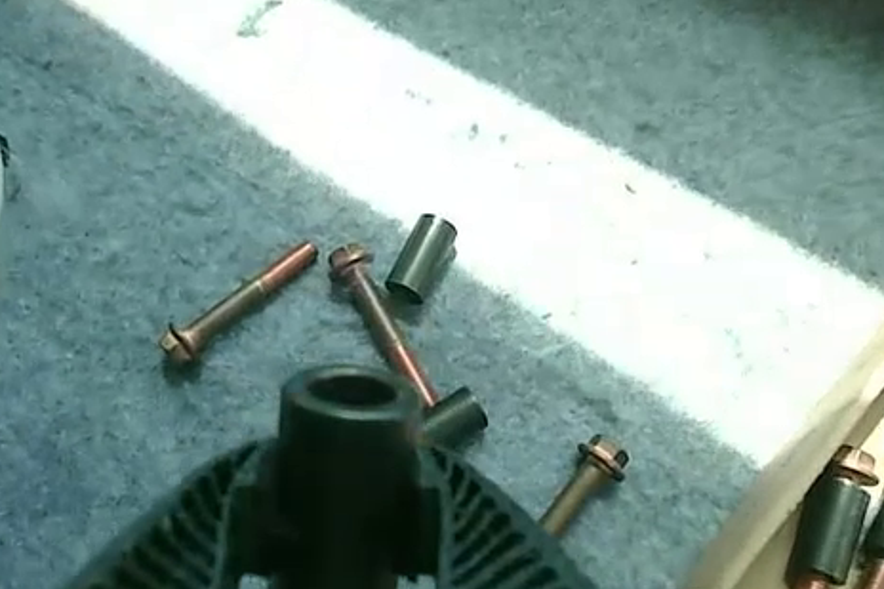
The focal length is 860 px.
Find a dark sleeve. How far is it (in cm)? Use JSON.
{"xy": [334, 511], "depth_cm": 11.2}
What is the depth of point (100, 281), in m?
0.364
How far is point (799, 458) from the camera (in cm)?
29.4
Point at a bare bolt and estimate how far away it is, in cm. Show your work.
Location: (235, 304)
Opposite edges: (166, 356), (305, 243)
Size in pixels = sqrt((305 - 166)**2 + (356 - 243)**2) = 179 px
Actual size ~ 7.3 cm
Depth = focal length * actual size / size in pixels = 860 * 7.3 / 179 = 35.1 cm
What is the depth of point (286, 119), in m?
0.388
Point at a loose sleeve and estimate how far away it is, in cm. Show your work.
Location: (420, 256)
Opposite edges: (404, 300), (444, 220)
Size in pixels = sqrt((444 - 404)**2 + (300 - 220)**2) = 89 px
Actual size ~ 3.7 cm
Depth = focal length * actual size / size in pixels = 860 * 3.7 / 89 = 35.8 cm
